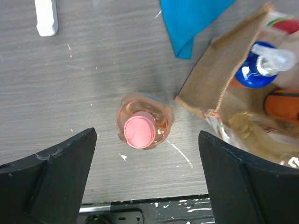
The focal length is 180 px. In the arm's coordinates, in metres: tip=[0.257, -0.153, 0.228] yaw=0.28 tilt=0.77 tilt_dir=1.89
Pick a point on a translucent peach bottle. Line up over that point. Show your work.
Translucent peach bottle: pixel (159, 122)
Spot straight below the gripper: (147, 130)
Gap right in the picture: about 0.011 m
Gap up in the picture: about 0.002 m
Picture right, in the arm's axes = (cos(yaw), sin(yaw)) = (cos(0.28), sin(0.28)) = (0.961, 0.276)
Picture up, in the arm's axes = (-sin(yaw), cos(yaw)) = (-0.276, 0.961)
Move = gap right * picture right + gap up * picture up = 0.011 * (0.961, 0.276) + 0.002 * (-0.276, 0.961) = (0.010, 0.005) m
Target = tip + move = (0.257, -0.153) + (0.010, 0.005) = (0.267, -0.148) m
Length of the move = sqrt(0.010^2 + 0.005^2) = 0.011 m
Lined up before the move (within 0.02 m)? 0.011 < 0.02, so yes
